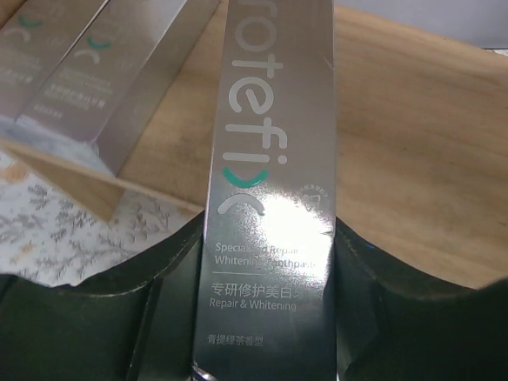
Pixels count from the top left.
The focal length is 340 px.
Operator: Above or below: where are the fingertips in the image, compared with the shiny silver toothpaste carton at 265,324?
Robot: Above.
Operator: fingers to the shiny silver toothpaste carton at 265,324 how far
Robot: 55 millimeters.
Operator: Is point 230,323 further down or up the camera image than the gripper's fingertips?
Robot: Down.
